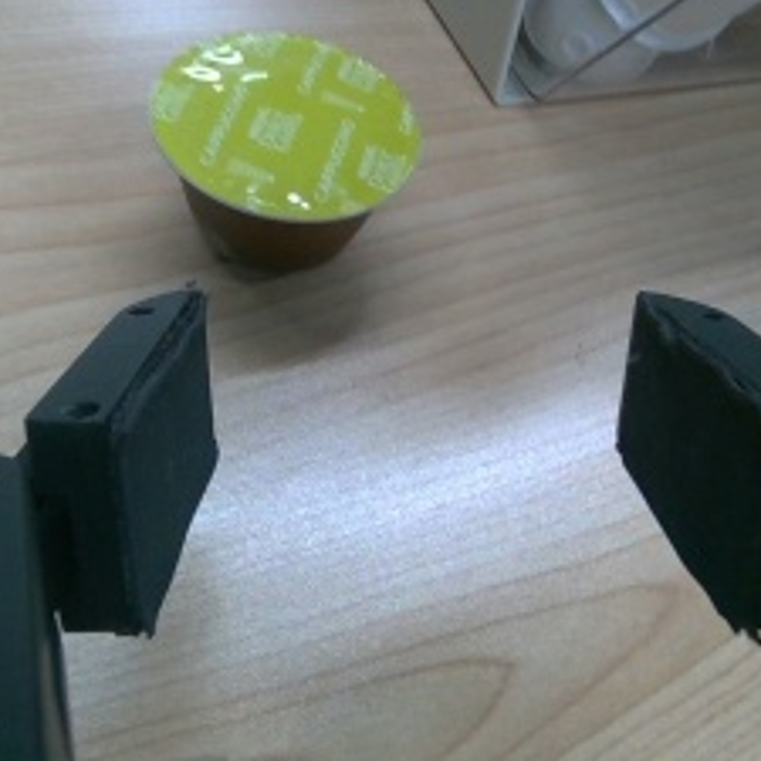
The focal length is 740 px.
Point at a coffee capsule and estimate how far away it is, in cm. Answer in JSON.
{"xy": [289, 136], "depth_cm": 14.1}
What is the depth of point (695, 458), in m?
0.089
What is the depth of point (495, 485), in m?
0.152
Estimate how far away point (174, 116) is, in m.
0.138
